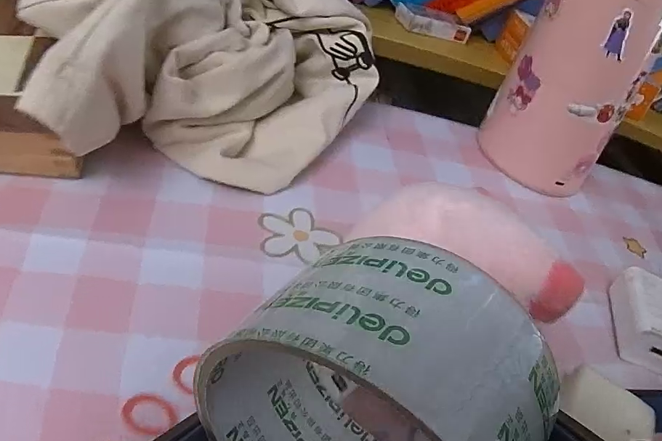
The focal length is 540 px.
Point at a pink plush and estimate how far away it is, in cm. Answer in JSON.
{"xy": [464, 221], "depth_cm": 17.0}
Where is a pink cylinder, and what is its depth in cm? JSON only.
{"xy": [578, 70], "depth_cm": 30.2}
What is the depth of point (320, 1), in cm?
27.9
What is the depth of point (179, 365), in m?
0.189
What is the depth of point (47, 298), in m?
0.185
